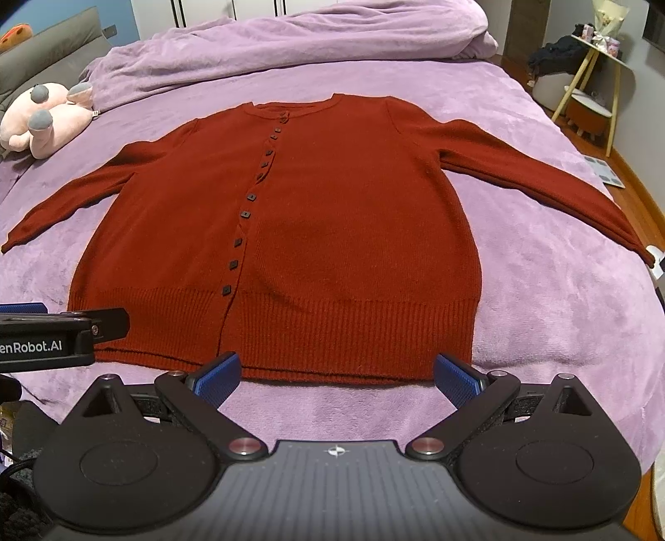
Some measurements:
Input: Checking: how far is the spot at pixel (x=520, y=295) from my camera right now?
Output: 297 mm
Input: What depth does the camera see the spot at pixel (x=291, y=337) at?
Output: 276 mm
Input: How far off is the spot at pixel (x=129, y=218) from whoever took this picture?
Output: 385 mm
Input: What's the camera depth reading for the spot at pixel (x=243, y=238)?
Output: 339 mm
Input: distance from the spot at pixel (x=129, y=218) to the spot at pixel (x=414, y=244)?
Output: 401 mm
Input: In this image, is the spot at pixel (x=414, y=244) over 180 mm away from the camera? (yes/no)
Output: Yes
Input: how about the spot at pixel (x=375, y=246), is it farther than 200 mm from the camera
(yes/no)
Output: Yes
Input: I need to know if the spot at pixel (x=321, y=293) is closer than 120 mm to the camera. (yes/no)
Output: No
